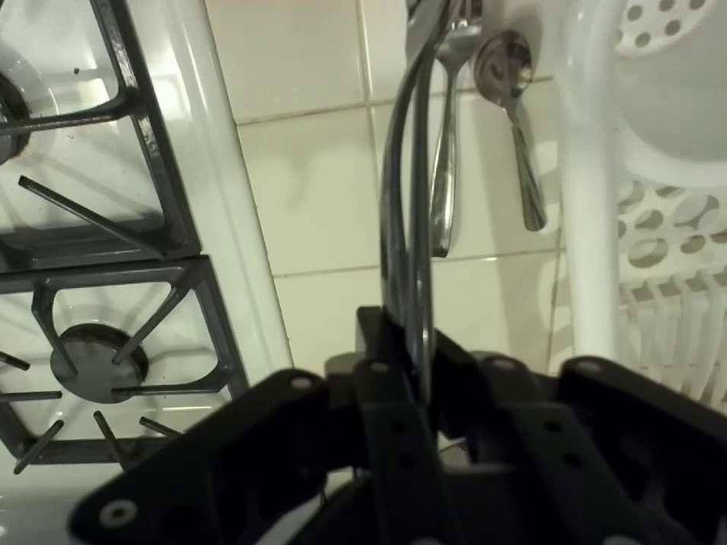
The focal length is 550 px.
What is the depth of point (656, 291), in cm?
35.7
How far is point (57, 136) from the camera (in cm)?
39.1
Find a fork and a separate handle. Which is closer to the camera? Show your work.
Fork: at (459, 42), depth ≈ 29.7 cm
Separate handle: at (445, 156), depth ≈ 33.7 cm
Compare the depths: 29.7 < 33.7
Closer: fork
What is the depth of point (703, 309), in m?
0.354
